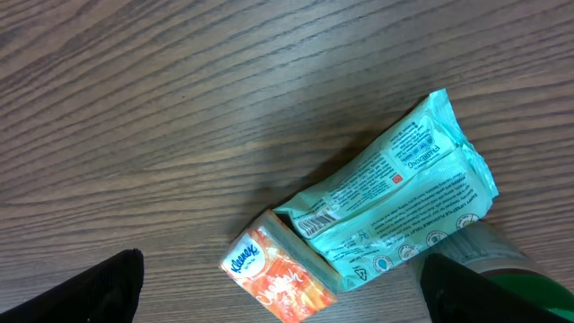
Left/right direction to push the pale teal wrapper near (x=413, y=189) to the orange Kleenex pack near (x=272, y=264): left.
the on-screen vertical direction for getting the pale teal wrapper near (x=413, y=189) to the orange Kleenex pack near (x=272, y=264) is down
